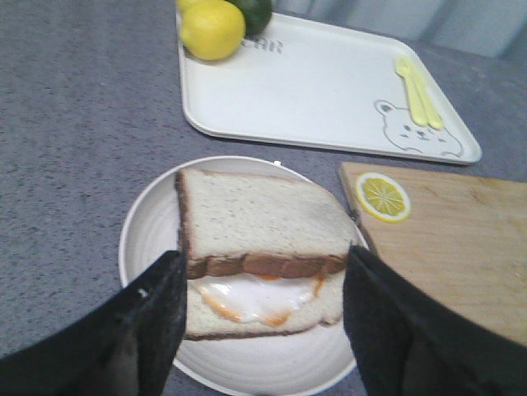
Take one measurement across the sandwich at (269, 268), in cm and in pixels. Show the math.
Actual span ≈ 12.9 cm
Edge pixels: (264, 176), (274, 335)
Span in pixels = √((274 − 264)² + (335 − 176)²) = 159 px
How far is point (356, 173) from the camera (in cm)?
41.4
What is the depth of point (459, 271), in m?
0.369
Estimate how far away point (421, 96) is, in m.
0.573
